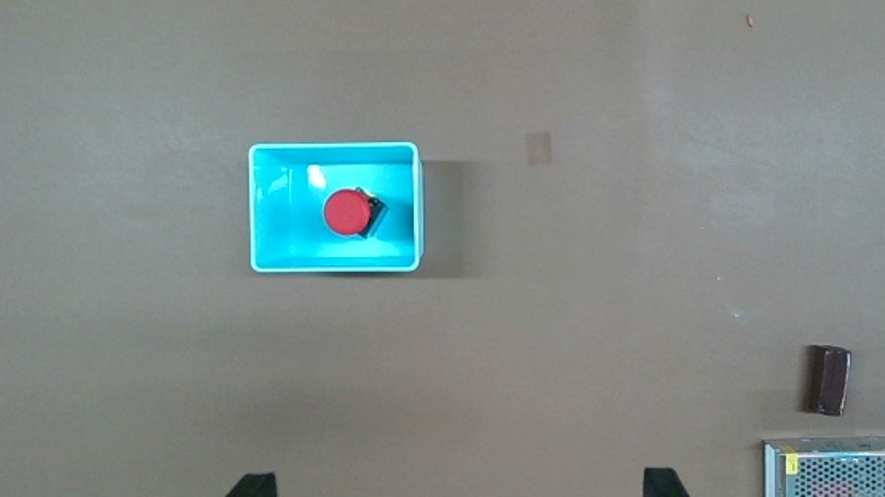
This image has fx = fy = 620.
Query: remaining end effector advance to the button at pixel column 347, row 211? Tell me briefly.
Result: 0.347 m from the fingertips.
Query: the box at pixel column 277, row 259 relative to the jaws, all three axes please
Reply in plain English.
Result: 0.191 m left, 0.021 m up and 0.388 m forward to reach the box at pixel column 277, row 259.
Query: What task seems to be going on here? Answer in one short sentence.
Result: A gripper seems to be picking up or placing objects, possibly sorting them into a bin.
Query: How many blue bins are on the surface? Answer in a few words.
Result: Just one blue bin.
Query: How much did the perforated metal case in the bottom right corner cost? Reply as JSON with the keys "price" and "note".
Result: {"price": null, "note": "The photo doesn't show what the metal case cost, so I can't tell."}
Query: Move the end effector until it points at the button at pixel column 347, row 211 — how far in each direction, sideways and vertical? Tell me briefly.
Result: Approximately 0.117 m left and 0.064 m up.
